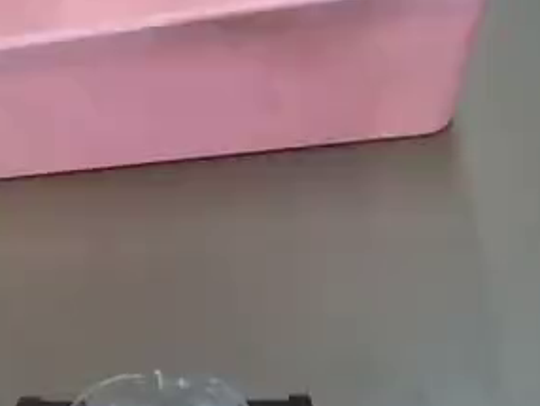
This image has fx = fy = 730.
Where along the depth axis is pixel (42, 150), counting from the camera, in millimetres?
310

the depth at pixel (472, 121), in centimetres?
31.7

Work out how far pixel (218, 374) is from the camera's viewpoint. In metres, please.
0.282

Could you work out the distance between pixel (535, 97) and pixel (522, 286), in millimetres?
86

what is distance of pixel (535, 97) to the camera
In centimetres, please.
31.9

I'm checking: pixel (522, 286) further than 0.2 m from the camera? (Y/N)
Y.

